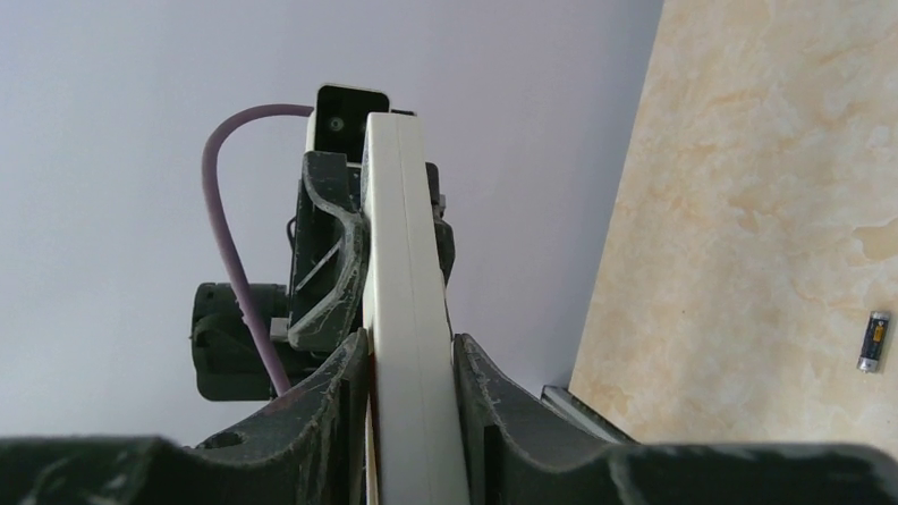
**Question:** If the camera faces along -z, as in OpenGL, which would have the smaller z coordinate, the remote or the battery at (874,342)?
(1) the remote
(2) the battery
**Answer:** 2

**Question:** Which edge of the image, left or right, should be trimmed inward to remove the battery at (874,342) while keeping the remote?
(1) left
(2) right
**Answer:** 2

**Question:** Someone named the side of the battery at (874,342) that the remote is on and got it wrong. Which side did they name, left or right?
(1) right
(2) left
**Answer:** 1

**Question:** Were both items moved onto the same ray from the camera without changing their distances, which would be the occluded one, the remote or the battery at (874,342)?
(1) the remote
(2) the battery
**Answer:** 2

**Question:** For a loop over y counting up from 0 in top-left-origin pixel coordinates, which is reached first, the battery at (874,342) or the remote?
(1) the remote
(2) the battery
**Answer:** 1

